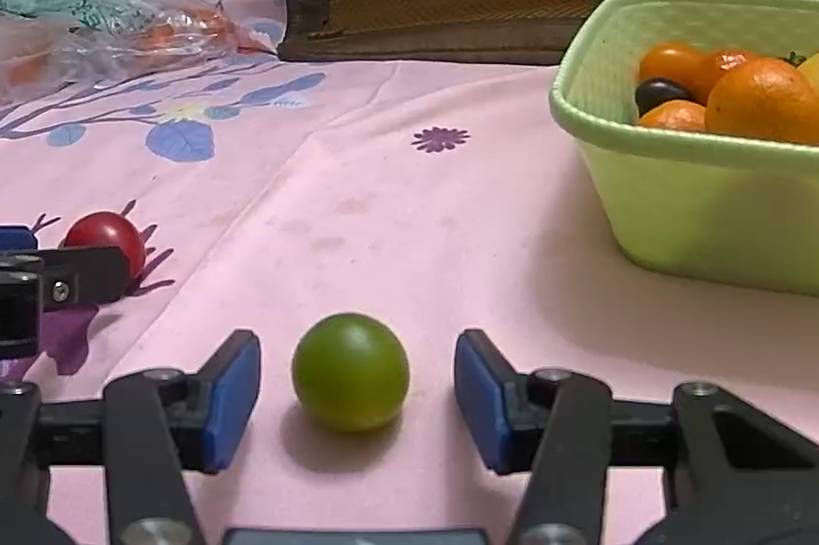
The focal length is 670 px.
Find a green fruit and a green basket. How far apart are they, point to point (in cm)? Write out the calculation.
Green fruit: pixel (352, 366), depth ≈ 14.2 cm
Green basket: pixel (812, 220), depth ≈ 14.6 cm
Gap across the image ≈ 12.4 cm
Depth gap = 14.6 - 14.2 = 0.4 cm
Total distance = √(gap across the image² + depth gap²) = √(12.4² + 0.4²) = 12.4 cm
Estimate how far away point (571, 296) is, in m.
0.191
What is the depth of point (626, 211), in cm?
18.2
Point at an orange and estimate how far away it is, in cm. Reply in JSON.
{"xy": [762, 98], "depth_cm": 15.2}
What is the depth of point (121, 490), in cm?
6.5
